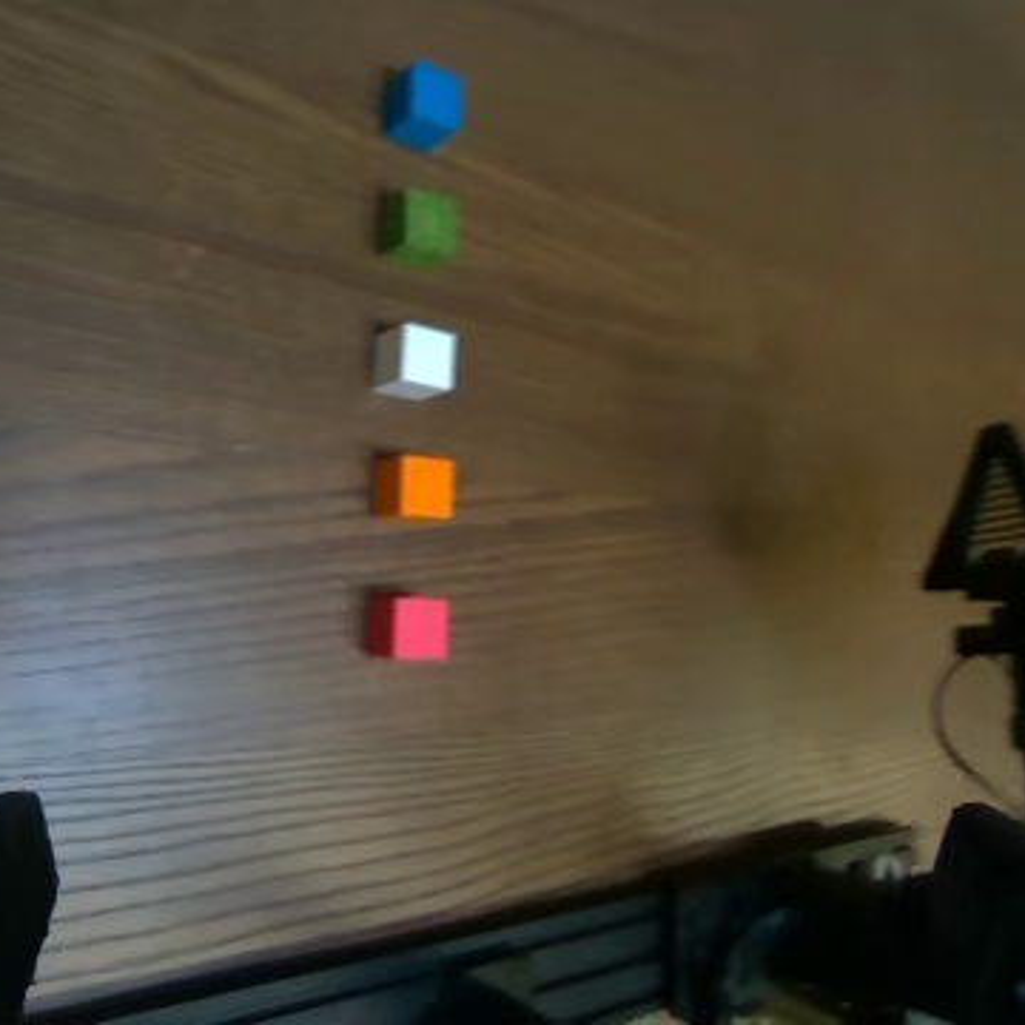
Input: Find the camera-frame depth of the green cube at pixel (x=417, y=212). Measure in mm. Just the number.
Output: 415
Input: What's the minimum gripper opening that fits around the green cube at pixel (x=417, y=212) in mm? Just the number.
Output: 34
